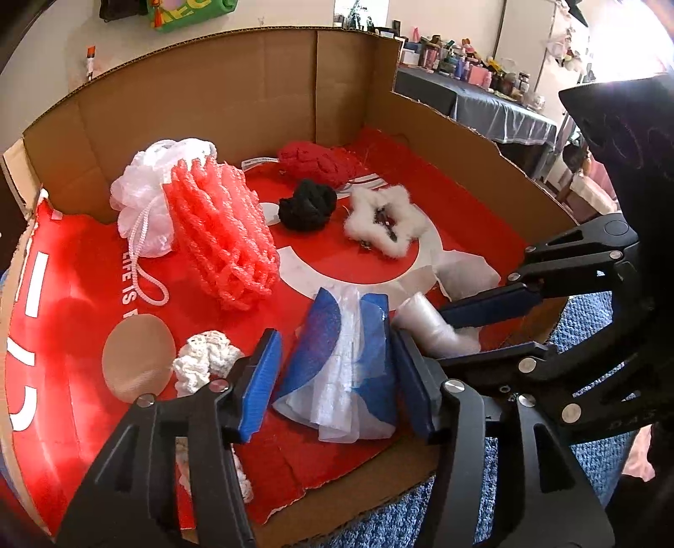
Prompt: What is the Euclidean distance between the point at (425, 375) and the cardboard box at (261, 97)?
Response: approx 23.8 centimetres

Prompt: Report the depth value at the cardboard box at (261, 97).
Response: Close to 18.8 centimetres.

Prompt: I'd like the distance from the camera to the point at (465, 266).
Response: 15.4 centimetres.

Prompt: What is the distance between the camera and the blue-and-white cloth at (343, 371)?
Response: It's roughly 10.5 centimetres from the lens.

